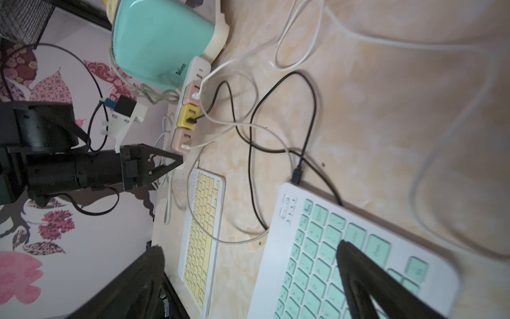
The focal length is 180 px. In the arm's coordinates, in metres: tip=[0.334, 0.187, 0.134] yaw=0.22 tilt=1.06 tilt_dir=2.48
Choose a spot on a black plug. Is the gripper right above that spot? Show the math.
Black plug: at (297, 174)
Spot straight below the gripper: (341, 235)
Gap right in the picture ~ -0.041 m
Gap up in the picture ~ 0.059 m
Picture right, in the arm's axes = (cos(yaw), sin(yaw)) = (cos(0.22), sin(0.22)) = (0.976, 0.218)
Picture up, in the arm's axes = (-sin(yaw), cos(yaw)) = (-0.218, 0.976)
Move = gap right * picture right + gap up * picture up = -0.041 * (0.976, 0.218) + 0.059 * (-0.218, 0.976) = (-0.053, 0.049) m
New position = tip + move = (0.334, 0.187) + (-0.053, 0.049) = (0.281, 0.236) m
Distance to move = sqrt((-0.053)**2 + 0.049**2) = 0.072 m
Lined up (within 0.02 m)? 0.072 >= 0.02, so no
